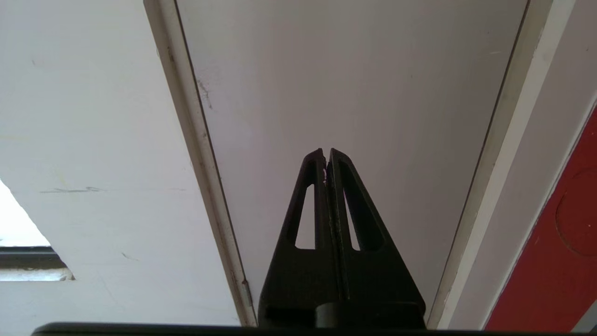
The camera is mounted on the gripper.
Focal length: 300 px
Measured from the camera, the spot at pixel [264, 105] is 53.7 cm away.
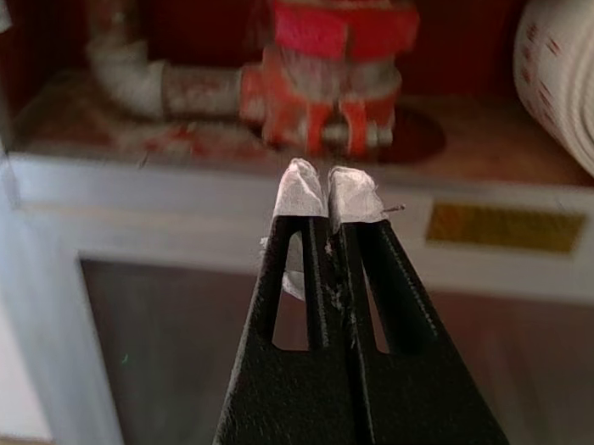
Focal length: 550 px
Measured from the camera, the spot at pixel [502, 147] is 38.2 cm away.
